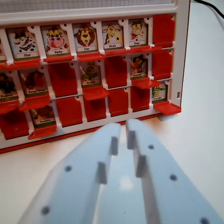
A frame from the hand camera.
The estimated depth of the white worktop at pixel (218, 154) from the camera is 0.230 m.
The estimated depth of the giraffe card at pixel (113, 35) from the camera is 0.183 m.
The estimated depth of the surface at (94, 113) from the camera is 0.205 m.
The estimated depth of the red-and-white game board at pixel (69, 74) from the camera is 0.179 m.
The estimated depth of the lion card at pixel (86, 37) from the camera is 0.175 m.
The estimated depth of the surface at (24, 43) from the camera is 0.159 m.
